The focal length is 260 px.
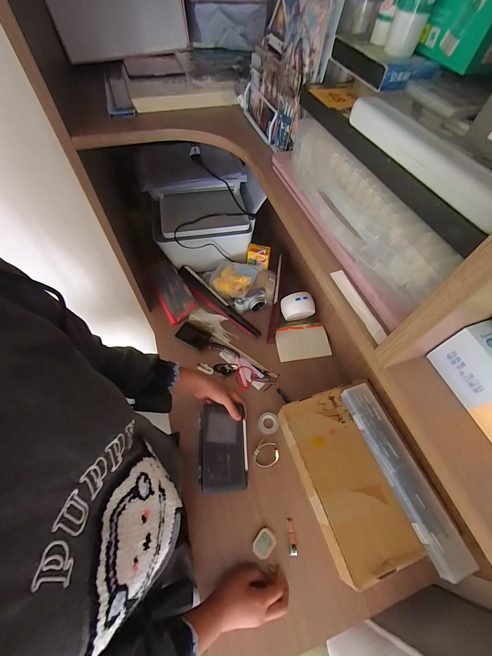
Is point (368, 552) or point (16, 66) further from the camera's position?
point (368, 552)

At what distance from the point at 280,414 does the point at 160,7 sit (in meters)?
0.856

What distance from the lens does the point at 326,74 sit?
0.320 meters

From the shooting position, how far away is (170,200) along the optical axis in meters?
0.853

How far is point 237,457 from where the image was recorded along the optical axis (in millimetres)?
562

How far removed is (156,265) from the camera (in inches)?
34.49

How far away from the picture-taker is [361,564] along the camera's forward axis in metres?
0.455

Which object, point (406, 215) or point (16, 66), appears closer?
point (406, 215)

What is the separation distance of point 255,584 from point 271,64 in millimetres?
836

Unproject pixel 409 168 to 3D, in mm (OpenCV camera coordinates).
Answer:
(136, -132, 220)

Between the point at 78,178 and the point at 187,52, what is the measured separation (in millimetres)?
383

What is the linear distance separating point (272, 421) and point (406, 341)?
497 millimetres

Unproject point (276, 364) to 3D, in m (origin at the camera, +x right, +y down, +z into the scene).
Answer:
(0.084, 0.101, 0.731)

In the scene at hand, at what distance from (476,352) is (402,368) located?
5.1 centimetres

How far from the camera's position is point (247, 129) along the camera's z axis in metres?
0.446

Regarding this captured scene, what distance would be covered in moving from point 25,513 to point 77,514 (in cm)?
3.8

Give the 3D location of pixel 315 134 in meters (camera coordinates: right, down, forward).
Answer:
(0.080, -0.221, 0.303)

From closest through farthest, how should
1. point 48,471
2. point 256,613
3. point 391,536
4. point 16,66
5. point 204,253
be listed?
point 48,471 < point 16,66 < point 256,613 < point 391,536 < point 204,253

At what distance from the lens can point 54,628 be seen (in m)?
0.168

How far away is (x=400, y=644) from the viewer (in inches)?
18.06

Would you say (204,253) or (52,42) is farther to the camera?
(204,253)

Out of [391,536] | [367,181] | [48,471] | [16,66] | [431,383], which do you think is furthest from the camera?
[391,536]

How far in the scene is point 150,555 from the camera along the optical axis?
263mm
